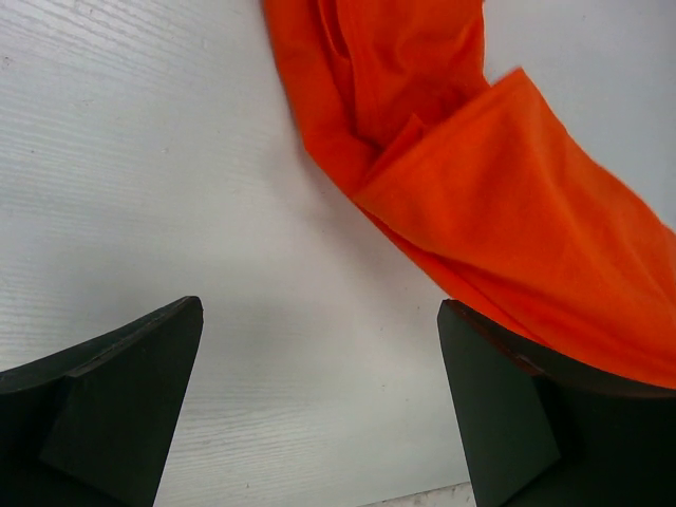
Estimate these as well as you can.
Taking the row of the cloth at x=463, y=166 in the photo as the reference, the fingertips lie below it.
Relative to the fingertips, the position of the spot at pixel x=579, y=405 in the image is lower.
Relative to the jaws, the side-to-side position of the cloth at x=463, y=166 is 71 millimeters right.
